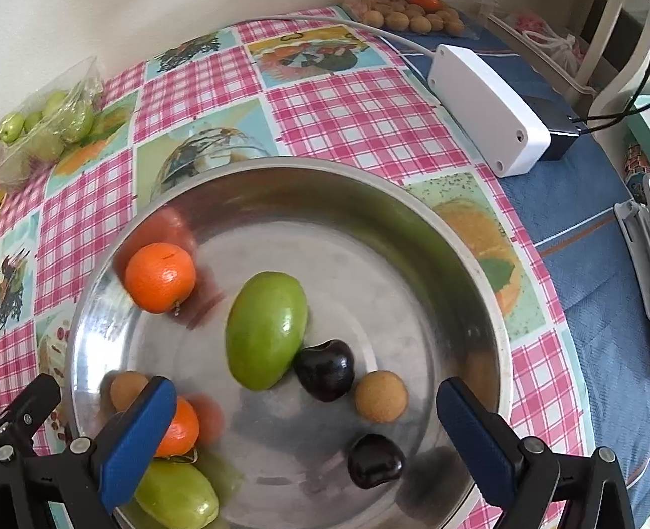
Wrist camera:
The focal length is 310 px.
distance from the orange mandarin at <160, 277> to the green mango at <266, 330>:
63 mm
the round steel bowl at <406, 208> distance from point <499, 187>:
98 mm
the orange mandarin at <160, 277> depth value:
140 mm
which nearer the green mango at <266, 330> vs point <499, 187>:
the green mango at <266, 330>
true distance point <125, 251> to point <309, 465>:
158 mm
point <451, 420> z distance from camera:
89 mm
